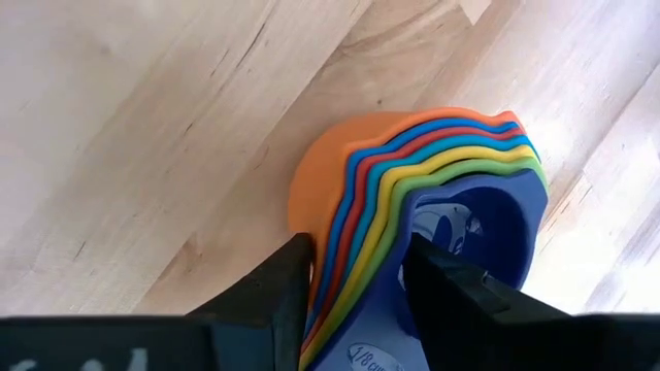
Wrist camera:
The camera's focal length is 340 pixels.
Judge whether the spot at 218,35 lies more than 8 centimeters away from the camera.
yes

